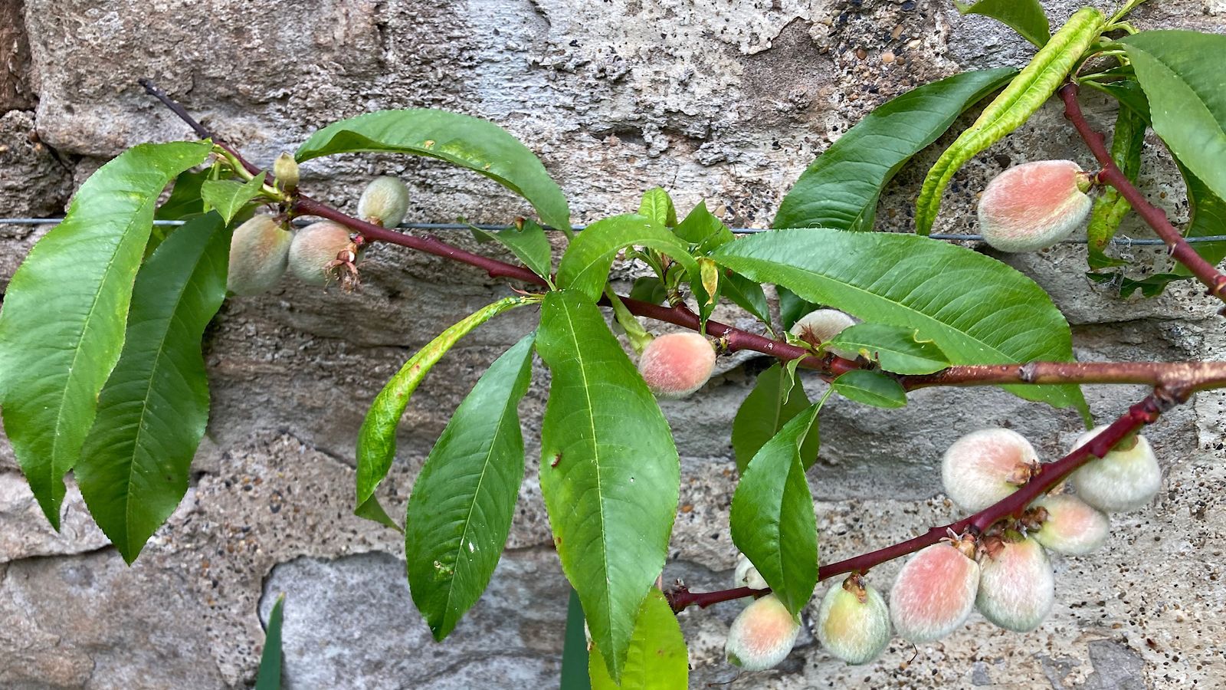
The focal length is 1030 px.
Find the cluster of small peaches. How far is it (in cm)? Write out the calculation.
Pixel: (965, 560)
Edges: (737, 663), (1156, 461)
Span in the image = √((1156 − 737)² + (663 − 461)²) = 465 px
Real span ≈ 14.4 cm
Depth = focal length × real span ÷ span in the image = 1030 × 14.4 ÷ 465 = 31.9 cm
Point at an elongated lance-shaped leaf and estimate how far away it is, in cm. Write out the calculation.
Pixel: (604, 471)
Edges: (585, 231), (618, 677)
Span in the image = √((618 − 585)² + (677 − 231)²) = 447 px
Real span ≈ 12.4 cm
Depth = focal length × real span ÷ span in the image = 1030 × 12.4 ÷ 447 = 28.6 cm
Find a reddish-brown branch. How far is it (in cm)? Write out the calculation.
Pixel: (980, 518)
Edges: (674, 610), (1186, 397)
Span in the image = √((1186 − 674)² + (610 − 397)²) = 555 px
Real span ≈ 16.4 cm
Depth = focal length × real span ÷ span in the image = 1030 × 16.4 ÷ 555 = 30.4 cm
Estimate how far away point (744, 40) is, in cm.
40.8
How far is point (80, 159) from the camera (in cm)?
44.4
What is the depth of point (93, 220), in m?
0.31
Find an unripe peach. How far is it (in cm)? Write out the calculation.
Pixel: (1034, 205)
Edges: (980, 230), (1088, 181)
Span in the image = √((1088 − 980)² + (230 − 181)²) = 119 px
Real span ≈ 3.9 cm
Depth = focal length × real span ÷ span in the image = 1030 × 3.9 ÷ 119 = 33.8 cm
